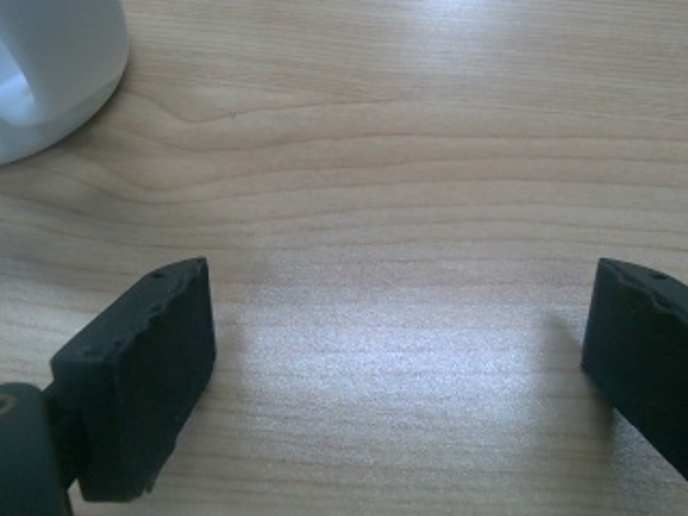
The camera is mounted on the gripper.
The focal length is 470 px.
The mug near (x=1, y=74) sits 107mm from the camera.
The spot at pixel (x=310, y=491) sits 92mm from the camera.
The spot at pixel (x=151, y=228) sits 121mm from the camera.
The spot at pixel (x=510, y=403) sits 99mm from the camera.
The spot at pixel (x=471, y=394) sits 99mm from the camera.
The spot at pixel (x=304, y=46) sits 152mm from the camera.
